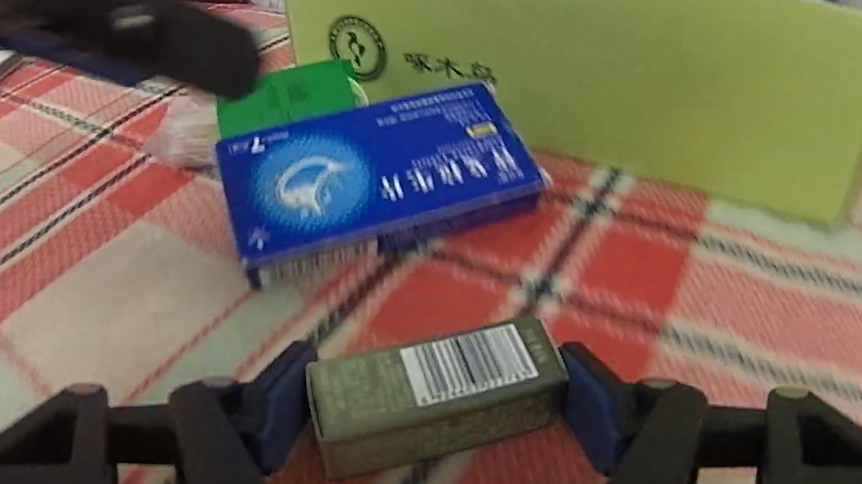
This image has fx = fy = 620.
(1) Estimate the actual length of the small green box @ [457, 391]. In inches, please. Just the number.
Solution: 2.1
